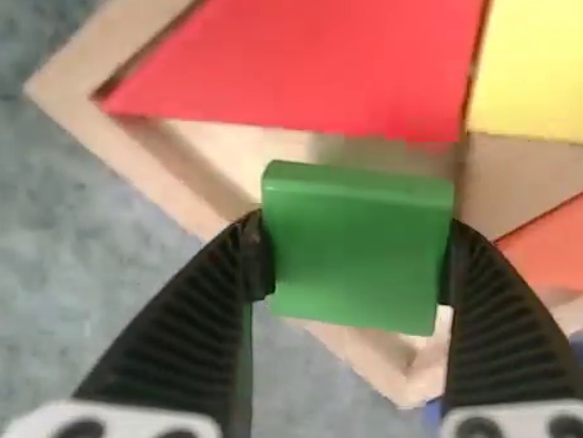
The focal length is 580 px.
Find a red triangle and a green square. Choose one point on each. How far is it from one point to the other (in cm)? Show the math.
Red triangle: pixel (343, 32), depth: about 10.6 cm
Green square: pixel (357, 236), depth: about 11.1 cm
Offset across the image: about 3.8 cm
Depth offset = 11.1 - 10.6 = 0.5 cm
Straight-line distance = sqrt(offset across the image^2 + depth offset^2) = sqrt(3.8^2 + 0.5^2) = 3.8 cm
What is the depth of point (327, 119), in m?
0.115
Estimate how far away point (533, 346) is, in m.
0.088
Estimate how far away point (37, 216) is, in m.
0.144
